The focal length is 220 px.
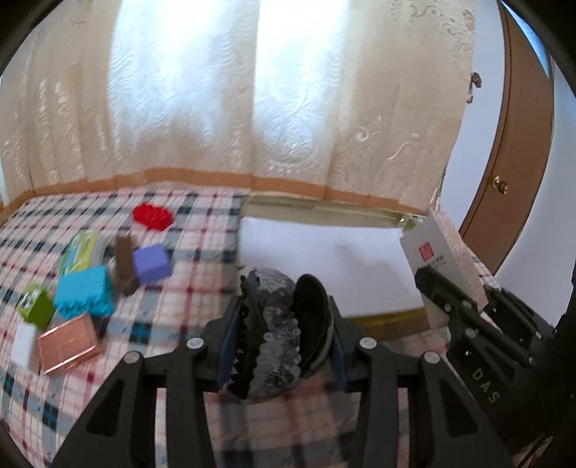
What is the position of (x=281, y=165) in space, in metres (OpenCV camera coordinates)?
(-0.001, -0.149, 0.390)

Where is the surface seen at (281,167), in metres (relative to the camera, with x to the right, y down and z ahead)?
(0.000, -0.147, 0.393)

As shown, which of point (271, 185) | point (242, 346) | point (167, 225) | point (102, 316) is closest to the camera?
point (242, 346)

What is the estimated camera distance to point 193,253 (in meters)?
0.253

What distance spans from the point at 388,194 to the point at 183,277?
17.52 inches

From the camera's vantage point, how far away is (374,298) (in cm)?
23.4

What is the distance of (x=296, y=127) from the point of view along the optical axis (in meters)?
0.339

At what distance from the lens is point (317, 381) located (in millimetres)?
155

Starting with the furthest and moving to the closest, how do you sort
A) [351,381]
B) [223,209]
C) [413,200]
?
[413,200]
[223,209]
[351,381]

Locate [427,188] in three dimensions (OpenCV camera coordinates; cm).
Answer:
(36.2, -14.4, 44.8)

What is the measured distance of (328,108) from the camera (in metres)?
0.315

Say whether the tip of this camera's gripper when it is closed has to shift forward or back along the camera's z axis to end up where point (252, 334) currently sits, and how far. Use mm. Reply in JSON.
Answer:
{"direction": "back", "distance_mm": 38}

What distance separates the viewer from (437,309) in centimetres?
11.7

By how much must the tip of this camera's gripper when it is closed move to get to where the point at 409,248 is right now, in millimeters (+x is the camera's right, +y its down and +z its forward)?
(95, -33, 14)

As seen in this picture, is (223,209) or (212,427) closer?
(212,427)

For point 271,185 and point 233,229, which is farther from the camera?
point 271,185

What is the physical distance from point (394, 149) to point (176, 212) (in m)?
0.424

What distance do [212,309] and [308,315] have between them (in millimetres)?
129

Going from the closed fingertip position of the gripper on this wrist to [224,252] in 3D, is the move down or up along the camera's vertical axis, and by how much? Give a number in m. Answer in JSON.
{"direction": "up", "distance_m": 0.028}

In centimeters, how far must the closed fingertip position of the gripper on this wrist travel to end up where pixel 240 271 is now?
11.0

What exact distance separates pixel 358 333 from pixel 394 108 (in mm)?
419

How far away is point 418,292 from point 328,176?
0.279m

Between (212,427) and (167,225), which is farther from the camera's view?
(167,225)

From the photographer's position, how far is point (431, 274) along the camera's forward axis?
0.398 ft

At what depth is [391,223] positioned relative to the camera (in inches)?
13.92

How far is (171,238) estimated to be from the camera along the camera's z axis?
26.8 cm

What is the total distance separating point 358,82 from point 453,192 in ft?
1.623
